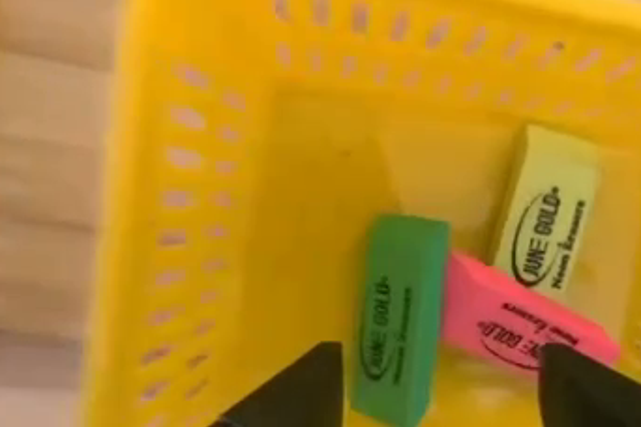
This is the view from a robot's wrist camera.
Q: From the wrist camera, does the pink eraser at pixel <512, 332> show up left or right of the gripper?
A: Right.
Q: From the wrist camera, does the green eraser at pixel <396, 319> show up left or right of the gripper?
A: Left.
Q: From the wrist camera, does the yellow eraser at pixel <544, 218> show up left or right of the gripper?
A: Right.
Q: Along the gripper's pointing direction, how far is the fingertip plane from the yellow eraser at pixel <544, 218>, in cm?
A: Close to 4.9 centimeters.
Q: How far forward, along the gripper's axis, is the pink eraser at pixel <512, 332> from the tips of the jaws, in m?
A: 0.031 meters along the approach axis.
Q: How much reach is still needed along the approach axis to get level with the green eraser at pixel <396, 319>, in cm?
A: Approximately 3.0 centimeters.
